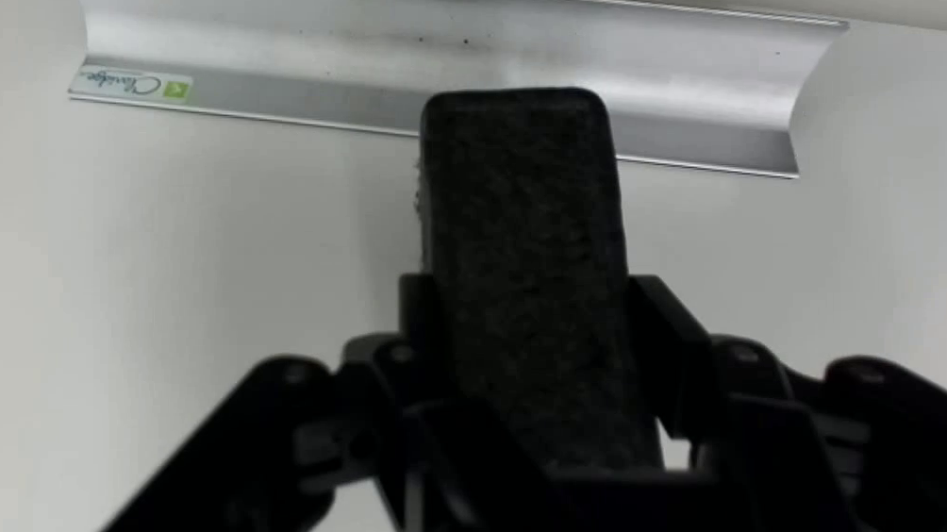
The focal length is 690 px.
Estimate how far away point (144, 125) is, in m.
0.292
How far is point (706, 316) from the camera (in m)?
0.256
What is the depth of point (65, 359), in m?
0.234
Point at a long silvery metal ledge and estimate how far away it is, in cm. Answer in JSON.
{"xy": [301, 42], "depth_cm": 29.4}
